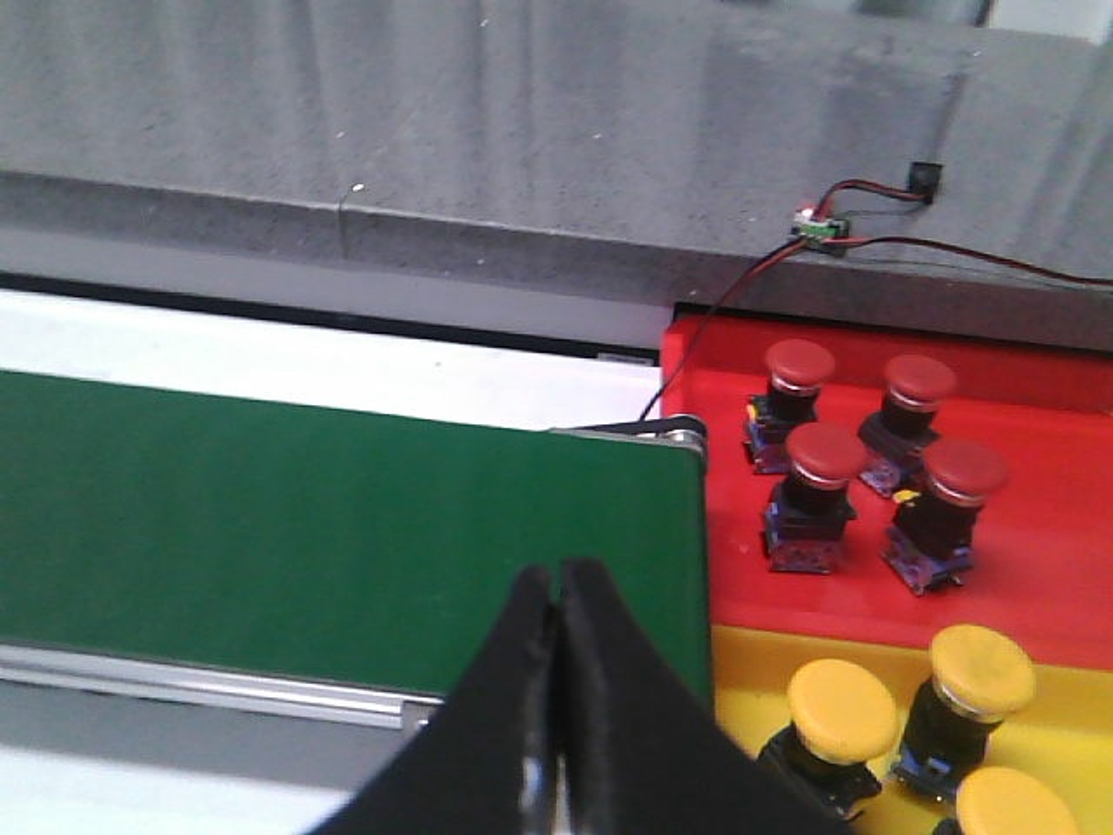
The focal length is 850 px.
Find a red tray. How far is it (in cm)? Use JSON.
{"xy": [1037, 404], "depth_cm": 56.8}
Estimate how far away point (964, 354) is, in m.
0.552
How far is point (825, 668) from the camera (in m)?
0.310
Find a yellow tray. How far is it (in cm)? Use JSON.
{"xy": [1061, 740], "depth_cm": 37.8}
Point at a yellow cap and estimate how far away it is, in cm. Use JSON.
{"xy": [844, 712], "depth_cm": 29.7}
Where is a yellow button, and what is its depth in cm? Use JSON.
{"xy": [983, 670], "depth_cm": 31.1}
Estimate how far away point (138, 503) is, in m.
0.365
